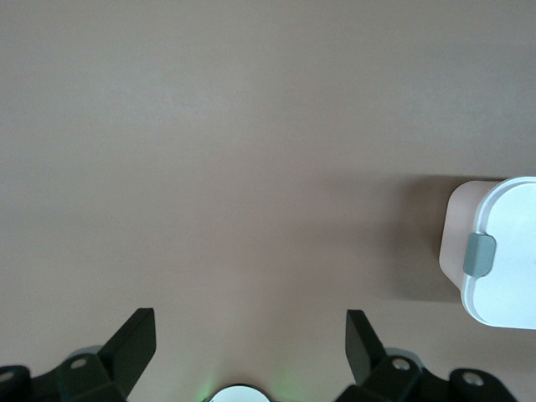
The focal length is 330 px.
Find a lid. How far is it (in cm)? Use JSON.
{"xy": [499, 264], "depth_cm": 48.0}
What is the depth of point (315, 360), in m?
0.70
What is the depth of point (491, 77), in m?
0.57
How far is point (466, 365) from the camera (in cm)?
69.1
